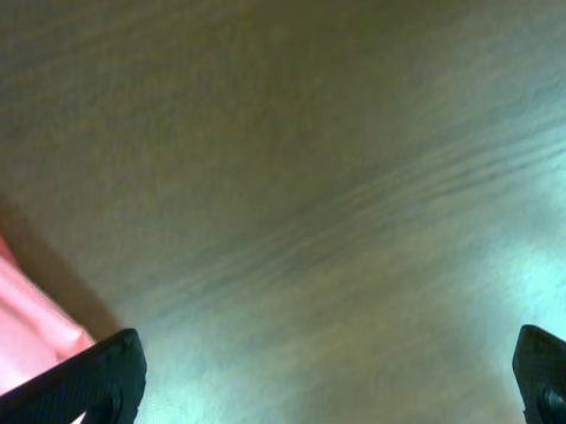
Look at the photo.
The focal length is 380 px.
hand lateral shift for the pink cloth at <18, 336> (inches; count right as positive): -7.6
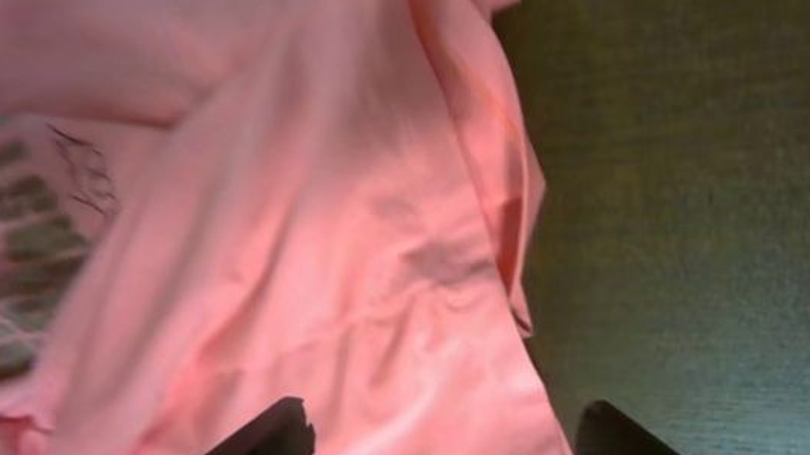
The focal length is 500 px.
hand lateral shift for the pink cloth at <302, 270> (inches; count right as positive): -2.4
